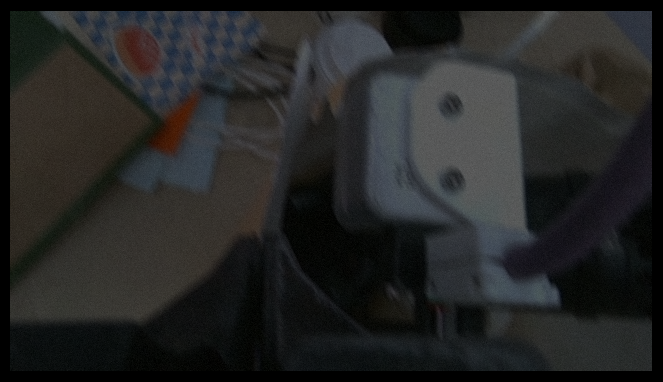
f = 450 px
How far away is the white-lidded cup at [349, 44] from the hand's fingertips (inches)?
13.5 inches.
